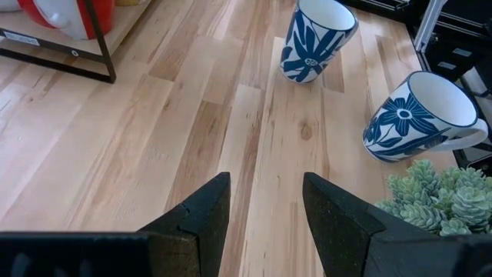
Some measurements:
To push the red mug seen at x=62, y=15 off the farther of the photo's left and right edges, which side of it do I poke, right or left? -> Left.
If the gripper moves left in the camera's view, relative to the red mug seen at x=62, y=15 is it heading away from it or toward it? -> Toward it.
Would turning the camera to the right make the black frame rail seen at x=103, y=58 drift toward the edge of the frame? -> Yes.
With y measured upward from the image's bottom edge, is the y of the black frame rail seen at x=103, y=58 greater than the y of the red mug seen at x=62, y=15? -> No.
